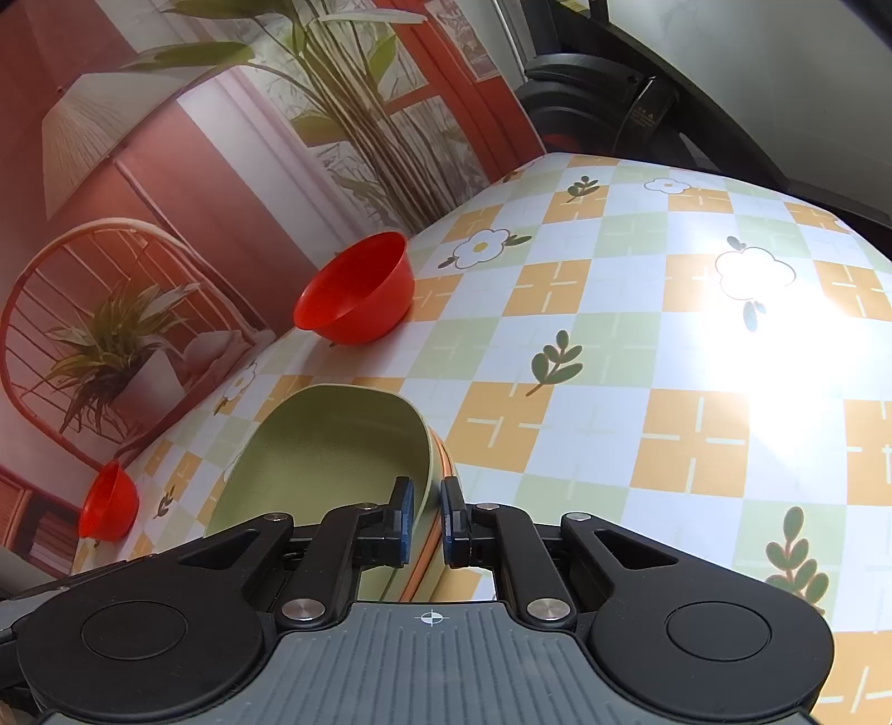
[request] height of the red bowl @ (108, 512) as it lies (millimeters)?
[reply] 51 millimeters
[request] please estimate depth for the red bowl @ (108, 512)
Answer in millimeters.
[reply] 361 millimeters
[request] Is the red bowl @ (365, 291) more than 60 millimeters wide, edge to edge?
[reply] yes
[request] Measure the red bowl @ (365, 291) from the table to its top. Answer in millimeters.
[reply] 50 millimeters
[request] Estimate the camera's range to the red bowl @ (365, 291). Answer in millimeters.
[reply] 390 millimeters
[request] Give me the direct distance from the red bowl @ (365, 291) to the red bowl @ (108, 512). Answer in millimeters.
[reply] 388 millimeters
